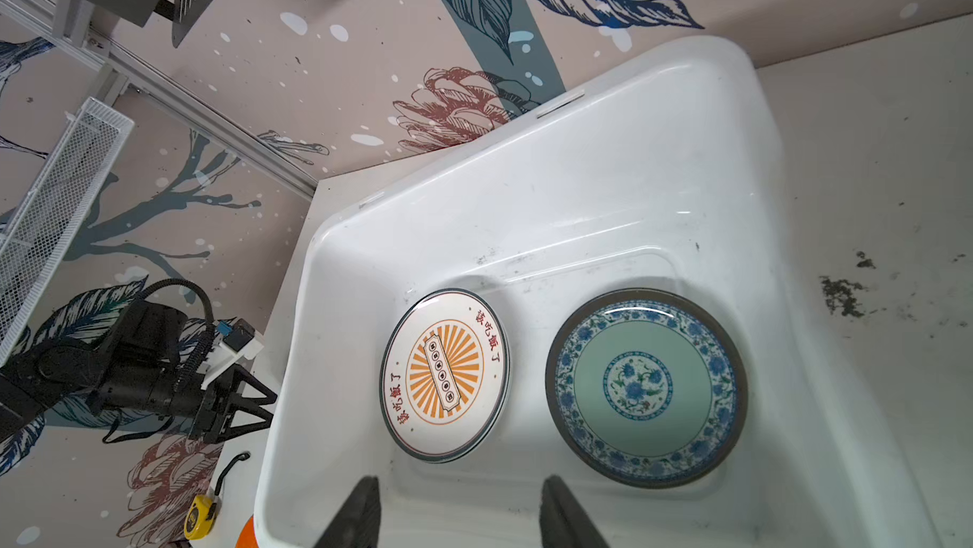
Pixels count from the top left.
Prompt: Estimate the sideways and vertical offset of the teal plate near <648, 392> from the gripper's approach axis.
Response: 6.3in to the right, then 4.7in down

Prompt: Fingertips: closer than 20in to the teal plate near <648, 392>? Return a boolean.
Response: true

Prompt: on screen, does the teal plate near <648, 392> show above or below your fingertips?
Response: above

